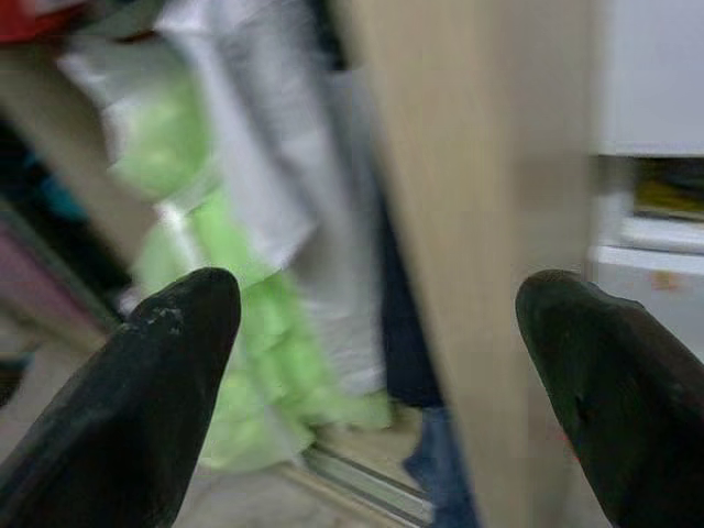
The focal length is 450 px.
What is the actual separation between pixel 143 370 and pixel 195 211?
511mm

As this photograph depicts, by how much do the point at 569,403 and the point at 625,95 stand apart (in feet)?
1.131

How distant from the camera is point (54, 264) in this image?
0.862 meters

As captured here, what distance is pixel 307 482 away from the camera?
2.771 feet

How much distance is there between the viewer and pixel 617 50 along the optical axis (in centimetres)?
32.2

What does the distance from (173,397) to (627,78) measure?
0.385 m

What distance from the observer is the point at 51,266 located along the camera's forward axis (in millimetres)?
863

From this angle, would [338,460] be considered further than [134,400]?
Yes

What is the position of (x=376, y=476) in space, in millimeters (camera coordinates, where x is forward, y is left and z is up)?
(825, -39, -390)

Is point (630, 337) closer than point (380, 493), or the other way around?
point (630, 337)

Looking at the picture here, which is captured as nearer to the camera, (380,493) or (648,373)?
(648,373)

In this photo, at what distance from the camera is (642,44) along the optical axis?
311mm

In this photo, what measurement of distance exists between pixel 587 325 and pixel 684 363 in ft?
0.049

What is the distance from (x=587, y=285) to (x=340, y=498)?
85.9 centimetres

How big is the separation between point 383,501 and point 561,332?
84.0 cm

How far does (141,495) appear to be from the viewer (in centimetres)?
6.2

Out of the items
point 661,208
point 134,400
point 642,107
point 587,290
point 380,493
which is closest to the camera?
point 134,400

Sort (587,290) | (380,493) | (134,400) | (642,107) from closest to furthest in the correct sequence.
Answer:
(134,400) → (587,290) → (642,107) → (380,493)

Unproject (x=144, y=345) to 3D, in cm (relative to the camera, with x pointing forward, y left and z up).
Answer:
(6.3, 3.0, -1.1)

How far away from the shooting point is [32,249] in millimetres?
848

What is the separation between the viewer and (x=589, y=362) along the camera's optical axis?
0.074 metres

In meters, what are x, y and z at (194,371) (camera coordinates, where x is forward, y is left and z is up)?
(0.073, 0.026, -0.017)

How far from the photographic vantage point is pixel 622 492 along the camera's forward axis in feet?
0.224
